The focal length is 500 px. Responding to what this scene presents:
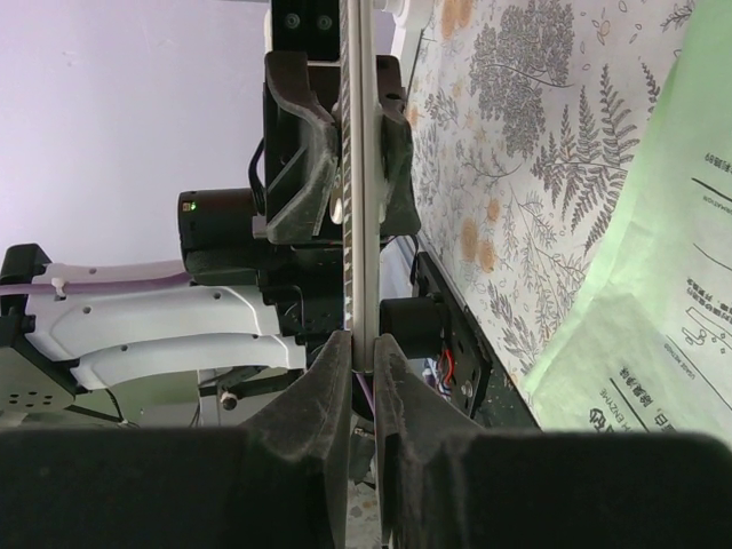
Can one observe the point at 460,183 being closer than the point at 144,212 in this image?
Yes

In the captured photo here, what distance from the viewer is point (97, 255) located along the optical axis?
710 mm

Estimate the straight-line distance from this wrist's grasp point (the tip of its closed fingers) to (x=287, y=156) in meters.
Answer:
0.128

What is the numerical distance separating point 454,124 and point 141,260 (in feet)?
1.643

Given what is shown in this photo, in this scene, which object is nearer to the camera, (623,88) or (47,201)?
(623,88)

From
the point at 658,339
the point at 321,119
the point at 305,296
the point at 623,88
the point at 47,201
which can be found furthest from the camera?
the point at 47,201

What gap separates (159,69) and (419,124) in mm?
321

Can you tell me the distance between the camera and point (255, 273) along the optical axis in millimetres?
356

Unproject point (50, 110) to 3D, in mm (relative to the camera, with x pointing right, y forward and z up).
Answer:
(-383, 599, 200)

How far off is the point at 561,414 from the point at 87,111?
0.628 m

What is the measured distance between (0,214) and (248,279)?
500 mm

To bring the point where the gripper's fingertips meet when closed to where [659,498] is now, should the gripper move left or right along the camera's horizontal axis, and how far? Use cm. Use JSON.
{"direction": "right", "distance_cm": 1.9}

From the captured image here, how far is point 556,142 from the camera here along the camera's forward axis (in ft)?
1.003

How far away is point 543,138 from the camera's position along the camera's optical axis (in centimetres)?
31.9

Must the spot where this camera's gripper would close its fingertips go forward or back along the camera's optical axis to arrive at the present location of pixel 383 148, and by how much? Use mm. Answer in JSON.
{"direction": "forward", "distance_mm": 28}

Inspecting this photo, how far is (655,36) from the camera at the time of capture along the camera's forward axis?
0.224 m

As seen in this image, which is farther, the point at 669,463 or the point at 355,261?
the point at 355,261

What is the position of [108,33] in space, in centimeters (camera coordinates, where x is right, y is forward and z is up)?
(-29.7, 56.8, 27.7)

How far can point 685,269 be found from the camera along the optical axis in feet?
0.630

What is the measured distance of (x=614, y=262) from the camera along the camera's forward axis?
0.787 feet

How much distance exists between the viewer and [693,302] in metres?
0.192

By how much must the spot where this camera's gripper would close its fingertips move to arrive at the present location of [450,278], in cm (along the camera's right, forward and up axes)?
(8.5, 34.9, 1.6)

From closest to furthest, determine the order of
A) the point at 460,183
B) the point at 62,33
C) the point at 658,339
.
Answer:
the point at 658,339 → the point at 460,183 → the point at 62,33

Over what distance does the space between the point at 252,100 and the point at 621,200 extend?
20.64 inches

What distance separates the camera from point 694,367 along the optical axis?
0.652 feet

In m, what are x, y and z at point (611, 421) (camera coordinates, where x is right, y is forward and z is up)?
(0.116, 0.231, -0.069)

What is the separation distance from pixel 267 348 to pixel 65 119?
0.420 m
